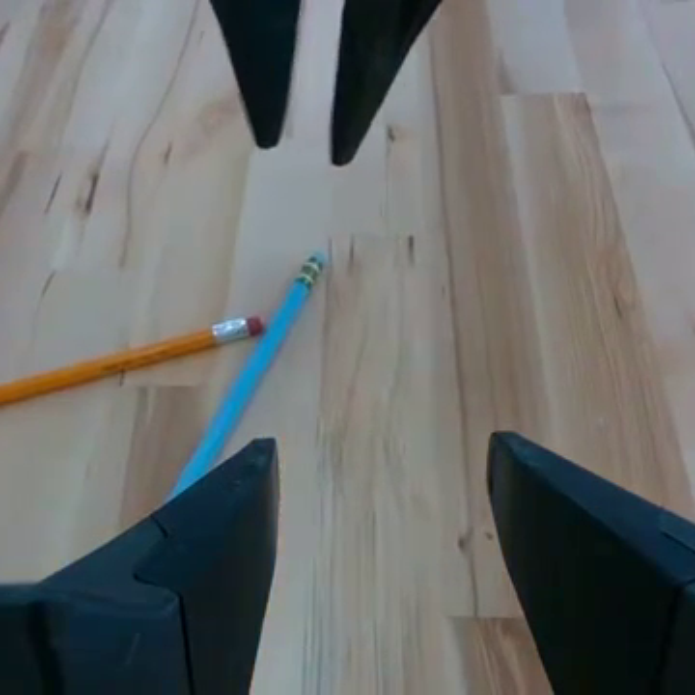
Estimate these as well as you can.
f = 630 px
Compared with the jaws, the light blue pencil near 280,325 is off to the left.
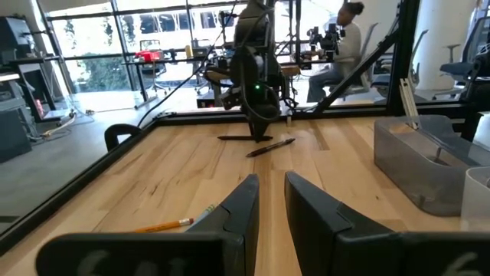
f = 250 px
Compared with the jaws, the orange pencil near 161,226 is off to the left.
